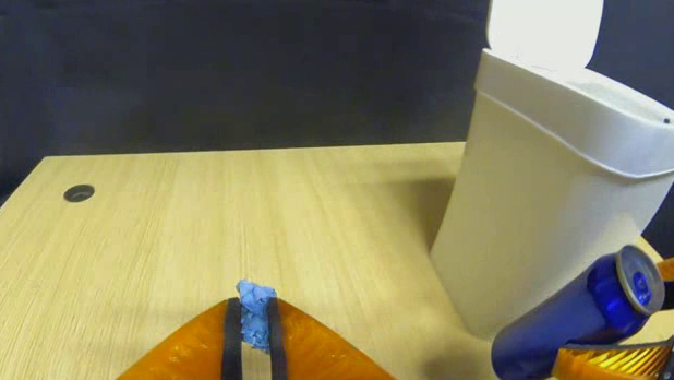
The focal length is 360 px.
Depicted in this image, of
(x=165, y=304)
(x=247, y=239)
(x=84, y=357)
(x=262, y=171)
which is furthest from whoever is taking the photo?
(x=262, y=171)

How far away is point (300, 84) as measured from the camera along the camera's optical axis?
0.547 metres

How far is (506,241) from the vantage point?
0.312m

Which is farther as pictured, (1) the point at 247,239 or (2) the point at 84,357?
(1) the point at 247,239

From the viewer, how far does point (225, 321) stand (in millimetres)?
110

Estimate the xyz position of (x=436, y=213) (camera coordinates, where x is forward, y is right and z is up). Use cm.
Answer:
(55.9, 16.5, -4.6)

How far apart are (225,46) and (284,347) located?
49.3cm

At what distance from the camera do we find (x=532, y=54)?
0.328m

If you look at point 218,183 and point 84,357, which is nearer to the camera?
point 84,357

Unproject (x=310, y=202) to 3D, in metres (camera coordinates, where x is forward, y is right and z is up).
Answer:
(0.532, -0.040, -0.022)

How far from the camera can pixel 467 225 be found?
38.4 cm

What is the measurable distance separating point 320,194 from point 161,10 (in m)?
0.401

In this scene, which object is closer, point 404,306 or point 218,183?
point 404,306

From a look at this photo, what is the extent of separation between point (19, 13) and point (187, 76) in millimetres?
320

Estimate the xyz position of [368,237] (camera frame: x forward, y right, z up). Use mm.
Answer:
(494, 46, -77)

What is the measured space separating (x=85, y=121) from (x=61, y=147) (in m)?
0.096

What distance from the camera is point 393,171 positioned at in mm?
636

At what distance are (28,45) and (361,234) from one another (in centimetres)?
62.5

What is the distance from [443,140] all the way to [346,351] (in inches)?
25.96

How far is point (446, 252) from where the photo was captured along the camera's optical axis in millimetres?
434

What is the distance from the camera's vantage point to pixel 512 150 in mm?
292

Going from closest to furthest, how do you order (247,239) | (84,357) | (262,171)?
(84,357), (247,239), (262,171)

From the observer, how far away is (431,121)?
2.179 feet
